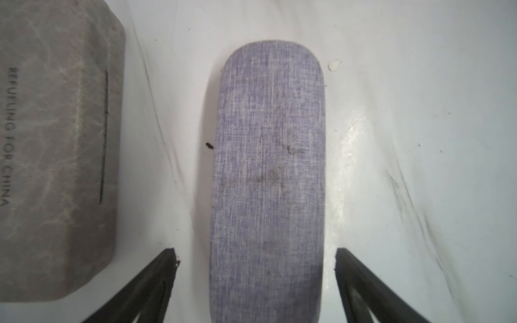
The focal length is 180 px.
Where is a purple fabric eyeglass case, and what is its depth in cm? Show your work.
Position in the image: (268, 168)
Endpoints: (213, 181), (325, 183)
Size in the image = √((325 − 213)² + (183 − 181)²) = 112 px
Real size ≈ 5.6 cm
Depth = focal length × real size ÷ size in the image = 180 × 5.6 ÷ 112 = 9.0 cm
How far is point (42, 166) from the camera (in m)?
0.09
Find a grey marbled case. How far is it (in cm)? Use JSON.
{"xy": [55, 139], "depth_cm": 9.3}
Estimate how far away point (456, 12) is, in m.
0.13
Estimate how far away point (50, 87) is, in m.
0.09
